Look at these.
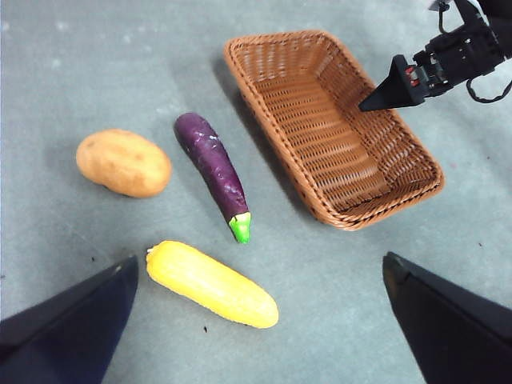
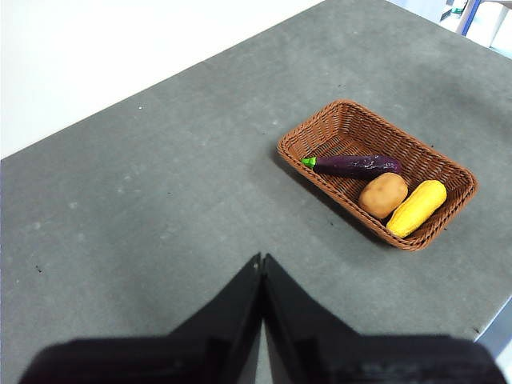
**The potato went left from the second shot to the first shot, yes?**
Yes

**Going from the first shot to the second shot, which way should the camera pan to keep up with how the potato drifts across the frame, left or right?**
Right

